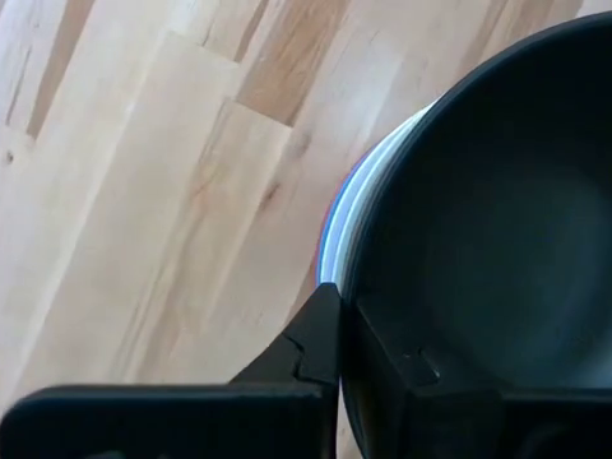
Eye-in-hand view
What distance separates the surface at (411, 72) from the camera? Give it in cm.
About 25.4 cm.

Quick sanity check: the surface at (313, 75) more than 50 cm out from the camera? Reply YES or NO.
NO.

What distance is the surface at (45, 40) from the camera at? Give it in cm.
About 24.0 cm.

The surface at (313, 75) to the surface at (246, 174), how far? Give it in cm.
About 7.2 cm.

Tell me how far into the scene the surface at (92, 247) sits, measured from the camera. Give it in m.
About 0.249 m.

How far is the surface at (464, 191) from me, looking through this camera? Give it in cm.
About 13.2 cm.

